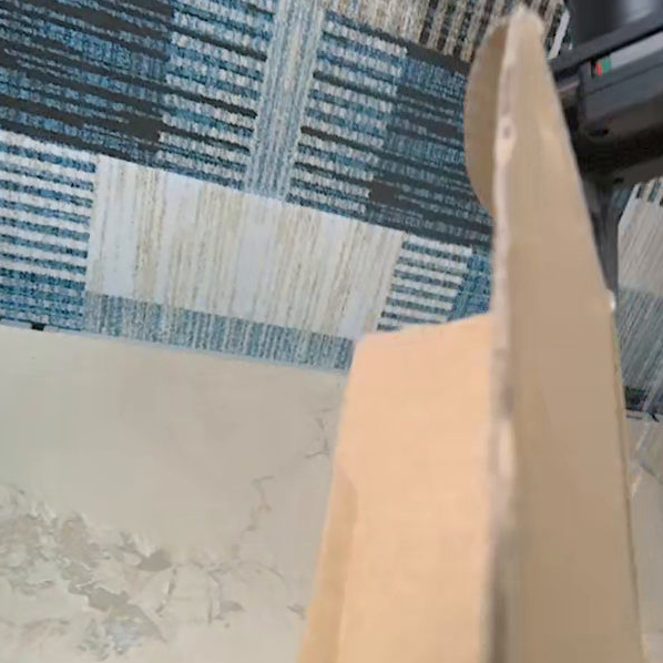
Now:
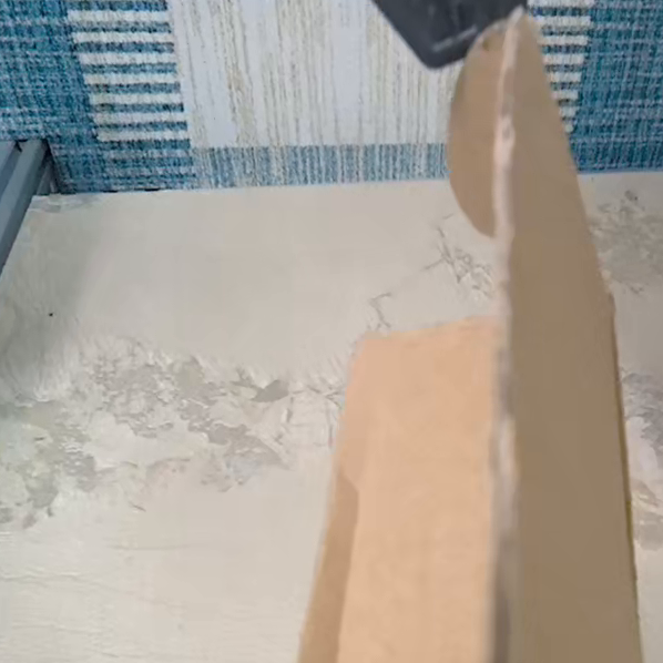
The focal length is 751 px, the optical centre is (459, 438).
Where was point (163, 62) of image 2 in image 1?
[77, 214]
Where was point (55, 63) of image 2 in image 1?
out of view
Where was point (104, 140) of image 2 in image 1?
out of view
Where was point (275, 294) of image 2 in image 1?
[163, 460]
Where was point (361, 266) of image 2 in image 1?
[247, 446]
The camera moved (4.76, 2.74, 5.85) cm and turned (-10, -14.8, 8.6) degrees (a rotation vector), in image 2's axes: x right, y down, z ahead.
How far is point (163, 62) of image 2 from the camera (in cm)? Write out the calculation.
Match in image 1: (77, 214)
Lens distortion: small, but non-square pixels can throw off triangulation
Estimated depth ≈ 56.4 cm
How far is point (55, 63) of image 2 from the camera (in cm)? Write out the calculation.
Match in image 1: out of view, so can't triangulate
Estimated depth ≈ 55.0 cm
